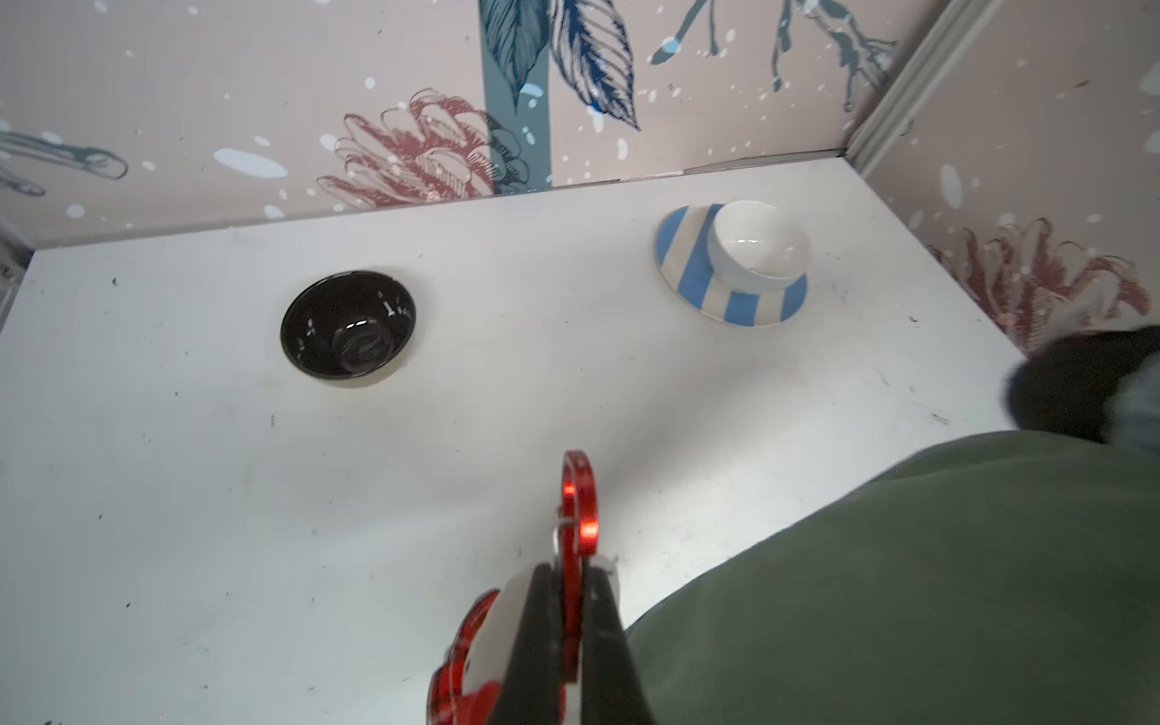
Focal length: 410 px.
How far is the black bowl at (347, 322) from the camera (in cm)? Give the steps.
Actual size ≈ 9.8 cm
Edge pixels: (338, 273), (357, 377)
Size in the image = √((357 − 338)² + (377 − 273)²) = 106 px
Distance = focal length × actual size / size in the image = 410 × 9.8 / 106 = 37.9 cm
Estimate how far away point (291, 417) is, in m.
0.382
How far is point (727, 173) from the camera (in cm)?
65.2
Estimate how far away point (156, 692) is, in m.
0.279
